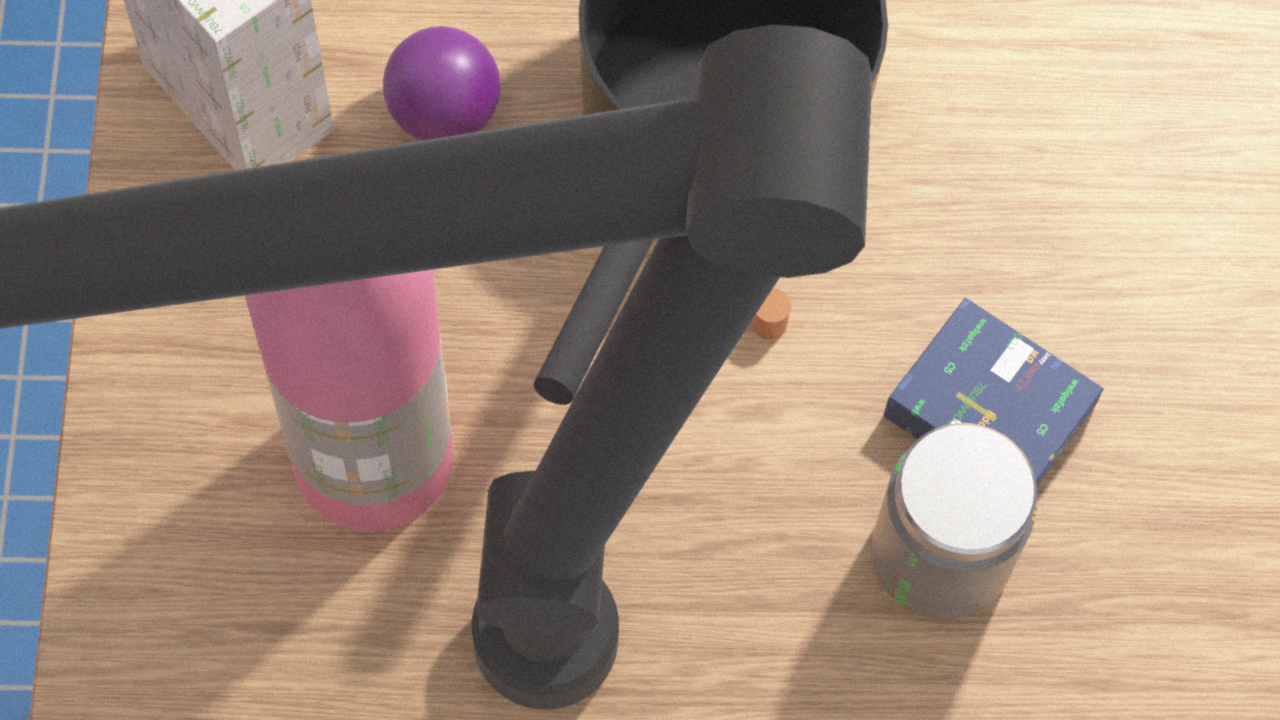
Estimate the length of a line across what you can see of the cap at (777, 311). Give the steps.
Real size ≈ 2.8 cm
Opposite edges: (761, 337), (787, 296)
Apparent size = sqrt((787 - 761)^2 + (337 - 296)^2) = 49 px
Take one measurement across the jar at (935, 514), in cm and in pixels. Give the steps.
Real size ≈ 7.4 cm
Opposite edges: (884, 498), (1025, 544)
Apparent size = sqrt((1025 - 884)^2 + (544 - 498)^2) = 148 px
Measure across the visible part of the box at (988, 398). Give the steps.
Real size ≈ 9.2 cm
Opposite edges: (921, 354), (1064, 448)
Apparent size = sqrt((1064 - 921)^2 + (448 - 354)^2) = 171 px
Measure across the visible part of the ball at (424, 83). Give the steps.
Real size ≈ 6.5 cm
Opposite edges: (383, 90), (498, 72)
Apparent size = sqrt((498 - 383)^2 + (90 - 72)^2) = 116 px
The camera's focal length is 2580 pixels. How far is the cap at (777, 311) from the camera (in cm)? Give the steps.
Distance from the camera = focal length * real size / apparent size = 2580 * 2.8 / 49 = 147.4 cm
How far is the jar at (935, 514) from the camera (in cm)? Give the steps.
Distance from the camera = focal length * real size / apparent size = 2580 * 7.4 / 148 = 129.0 cm
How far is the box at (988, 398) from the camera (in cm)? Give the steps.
Distance from the camera = focal length * real size / apparent size = 2580 * 9.2 / 171 = 138.8 cm
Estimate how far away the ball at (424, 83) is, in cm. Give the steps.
Distance from the camera = focal length * real size / apparent size = 2580 * 6.5 / 116 = 144.6 cm
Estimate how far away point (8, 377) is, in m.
2.411
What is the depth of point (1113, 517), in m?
1.405
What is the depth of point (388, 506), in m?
1.363
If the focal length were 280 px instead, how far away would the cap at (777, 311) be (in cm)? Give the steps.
Distance from the camera = focal length * real size / apparent size = 280 * 2.8 / 49 = 16.0 cm
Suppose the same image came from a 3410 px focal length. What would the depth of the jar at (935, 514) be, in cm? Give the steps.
Distance from the camera = focal length * real size / apparent size = 3410 * 7.4 / 148 = 170.5 cm
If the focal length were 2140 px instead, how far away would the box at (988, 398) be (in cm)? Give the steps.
Distance from the camera = focal length * real size / apparent size = 2140 * 9.2 / 171 = 115.1 cm
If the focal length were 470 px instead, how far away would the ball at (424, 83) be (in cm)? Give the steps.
Distance from the camera = focal length * real size / apparent size = 470 * 6.5 / 116 = 26.3 cm
